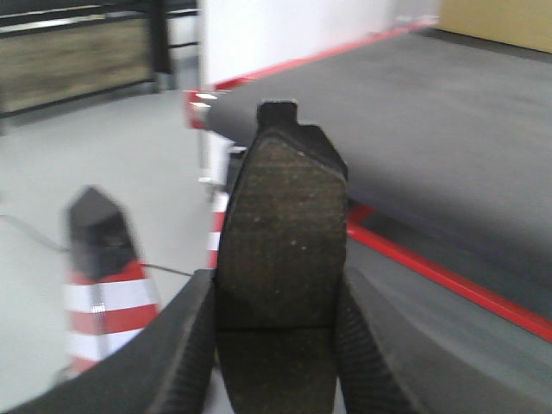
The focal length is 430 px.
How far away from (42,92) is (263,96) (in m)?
2.160

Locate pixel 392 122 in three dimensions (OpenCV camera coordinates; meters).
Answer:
(0.242, -0.146, 0.886)

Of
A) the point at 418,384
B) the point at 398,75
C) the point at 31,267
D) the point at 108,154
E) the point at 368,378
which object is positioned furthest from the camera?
the point at 108,154

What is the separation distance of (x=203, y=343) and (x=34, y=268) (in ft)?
5.806

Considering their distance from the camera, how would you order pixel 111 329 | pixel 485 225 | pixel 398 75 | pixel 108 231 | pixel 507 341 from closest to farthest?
1. pixel 485 225
2. pixel 108 231
3. pixel 111 329
4. pixel 398 75
5. pixel 507 341

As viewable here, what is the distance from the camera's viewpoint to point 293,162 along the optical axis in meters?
0.117

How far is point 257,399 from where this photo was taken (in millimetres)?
129

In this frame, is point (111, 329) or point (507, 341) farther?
point (507, 341)

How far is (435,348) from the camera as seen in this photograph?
0.260 ft

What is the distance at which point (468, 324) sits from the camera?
146.8cm

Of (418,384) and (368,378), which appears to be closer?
(418,384)

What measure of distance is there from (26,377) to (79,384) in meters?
1.441

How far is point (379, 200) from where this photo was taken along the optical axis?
2.437ft

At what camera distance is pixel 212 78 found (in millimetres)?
1704

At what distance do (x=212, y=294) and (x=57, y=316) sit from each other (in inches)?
60.73

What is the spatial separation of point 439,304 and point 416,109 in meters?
0.881

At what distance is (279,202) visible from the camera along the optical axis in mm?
117

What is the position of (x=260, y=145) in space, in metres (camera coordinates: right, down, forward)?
(-0.004, -0.013, 0.116)

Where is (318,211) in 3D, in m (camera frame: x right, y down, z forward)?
(0.012, 0.005, 0.117)

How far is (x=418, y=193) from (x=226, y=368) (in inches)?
24.84

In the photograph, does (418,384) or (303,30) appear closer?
(418,384)

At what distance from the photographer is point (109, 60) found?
2.824 m

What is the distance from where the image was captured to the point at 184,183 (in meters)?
2.162
